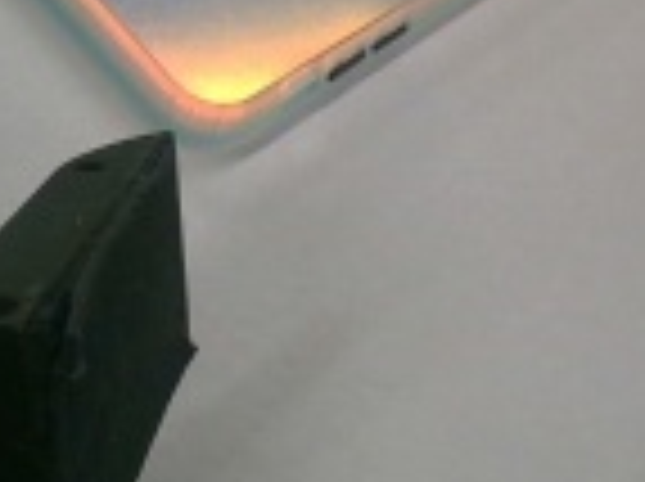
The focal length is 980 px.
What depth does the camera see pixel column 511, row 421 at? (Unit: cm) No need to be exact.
17 cm
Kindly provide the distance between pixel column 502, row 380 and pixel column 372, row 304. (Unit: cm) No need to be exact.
3 cm
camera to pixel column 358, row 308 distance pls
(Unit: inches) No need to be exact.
7 in
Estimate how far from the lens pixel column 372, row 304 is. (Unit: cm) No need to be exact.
17 cm
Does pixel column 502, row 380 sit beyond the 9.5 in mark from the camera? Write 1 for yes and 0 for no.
0
